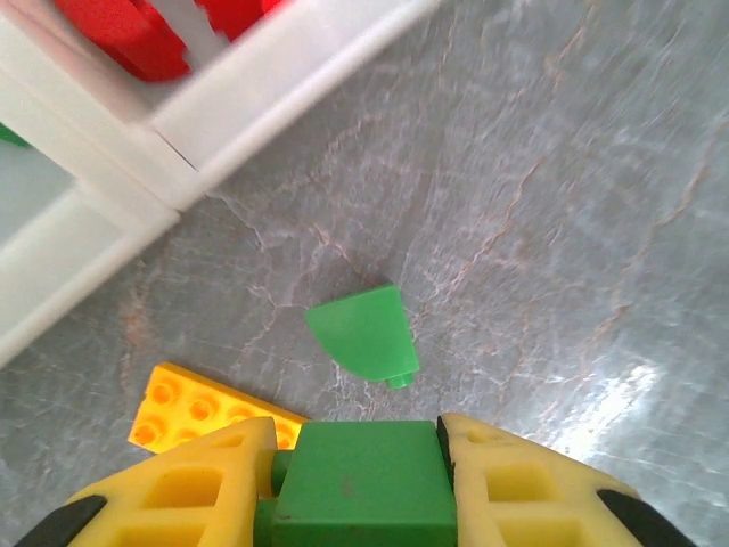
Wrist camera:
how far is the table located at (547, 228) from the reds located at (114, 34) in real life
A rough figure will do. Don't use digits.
seventeen centimetres

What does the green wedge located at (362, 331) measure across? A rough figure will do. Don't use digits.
three centimetres

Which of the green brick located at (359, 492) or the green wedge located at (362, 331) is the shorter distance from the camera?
the green brick

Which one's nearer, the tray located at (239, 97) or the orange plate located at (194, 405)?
the tray

